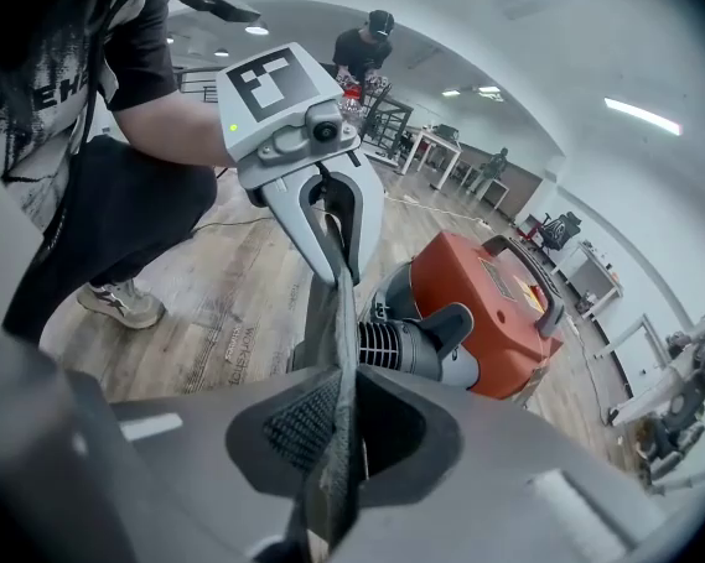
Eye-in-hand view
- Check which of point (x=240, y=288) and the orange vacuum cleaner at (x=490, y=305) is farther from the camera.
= point (x=240, y=288)
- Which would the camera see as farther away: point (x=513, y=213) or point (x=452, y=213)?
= point (x=513, y=213)
